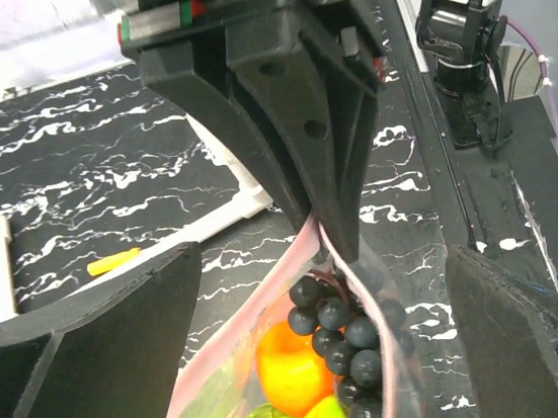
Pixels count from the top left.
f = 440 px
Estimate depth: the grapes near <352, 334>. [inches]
The depth is 8.9 in.
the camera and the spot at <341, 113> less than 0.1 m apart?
No
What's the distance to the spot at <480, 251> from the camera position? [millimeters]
Roughly 456 mm from the viewpoint.
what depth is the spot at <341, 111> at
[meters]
It's about 0.184 m away.
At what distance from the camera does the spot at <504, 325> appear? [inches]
Close to 3.7 in.
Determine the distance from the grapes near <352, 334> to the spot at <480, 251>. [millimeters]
About 292 mm apart.
